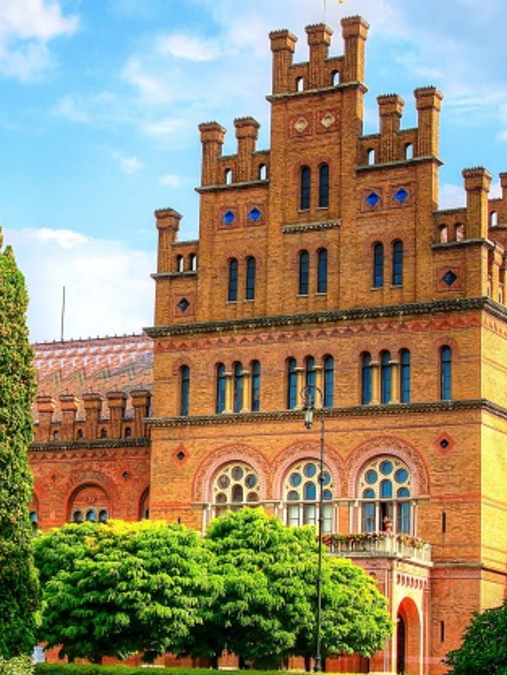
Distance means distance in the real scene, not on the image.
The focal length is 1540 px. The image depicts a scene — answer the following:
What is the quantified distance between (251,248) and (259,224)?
93 cm

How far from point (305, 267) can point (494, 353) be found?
748 cm

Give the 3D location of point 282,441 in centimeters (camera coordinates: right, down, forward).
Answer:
(103, 365, 5414)

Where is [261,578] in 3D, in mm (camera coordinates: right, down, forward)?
(235, 7012, 44622)

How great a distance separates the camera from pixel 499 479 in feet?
171

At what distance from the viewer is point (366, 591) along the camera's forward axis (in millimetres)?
46914

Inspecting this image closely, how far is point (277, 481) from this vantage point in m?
54.1

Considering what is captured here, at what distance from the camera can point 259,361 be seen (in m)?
55.0

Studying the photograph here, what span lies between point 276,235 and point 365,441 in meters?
8.25

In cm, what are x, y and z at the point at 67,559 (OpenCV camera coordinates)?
(-560, 667, 4616)

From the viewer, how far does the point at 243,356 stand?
55.3m

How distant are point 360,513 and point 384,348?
5728 mm

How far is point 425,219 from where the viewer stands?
52.8 metres

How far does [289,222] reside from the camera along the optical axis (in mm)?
55368

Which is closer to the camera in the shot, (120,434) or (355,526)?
(355,526)

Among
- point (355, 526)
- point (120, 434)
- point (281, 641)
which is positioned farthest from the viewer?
point (120, 434)

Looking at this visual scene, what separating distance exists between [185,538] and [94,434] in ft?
57.2

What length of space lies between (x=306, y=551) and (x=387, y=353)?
30.4ft

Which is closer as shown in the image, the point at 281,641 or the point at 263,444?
the point at 281,641

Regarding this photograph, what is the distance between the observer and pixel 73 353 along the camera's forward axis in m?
71.9

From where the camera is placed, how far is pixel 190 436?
5605cm

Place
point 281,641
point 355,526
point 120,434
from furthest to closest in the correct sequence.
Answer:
point 120,434 > point 355,526 > point 281,641
